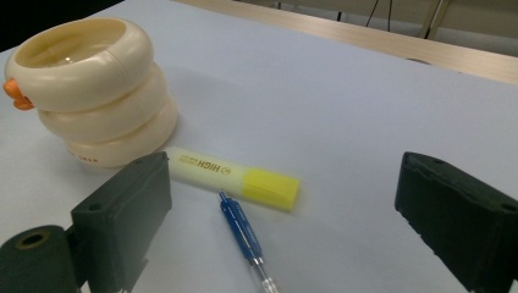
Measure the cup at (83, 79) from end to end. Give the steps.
True size ≈ 12.6 cm
Opposite edges: (62, 25), (117, 166)
Size in the image = √((117 − 62)² + (166 − 25)²) = 151 px
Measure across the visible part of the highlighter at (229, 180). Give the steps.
True size ≈ 2.3 cm
Opposite edges: (227, 192), (234, 164)
Size in the image = √((234 − 227)² + (192 − 164)²) = 29 px
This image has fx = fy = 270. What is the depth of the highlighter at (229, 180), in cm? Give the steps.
Distance = focal length × true size ÷ size in the image = 270 × 2.3 ÷ 29 = 21.4 cm
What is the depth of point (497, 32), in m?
1.111
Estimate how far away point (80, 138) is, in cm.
20.0
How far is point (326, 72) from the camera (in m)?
0.308
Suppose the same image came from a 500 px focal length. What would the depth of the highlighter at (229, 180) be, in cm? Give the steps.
Distance = focal length × true size ÷ size in the image = 500 × 2.3 ÷ 29 = 39.7 cm
